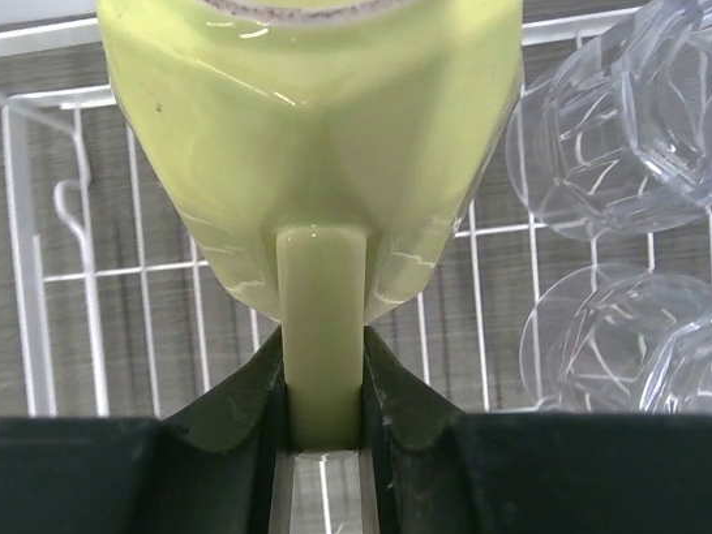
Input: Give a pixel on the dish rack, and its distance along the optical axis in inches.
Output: [80, 268], 11.3 in
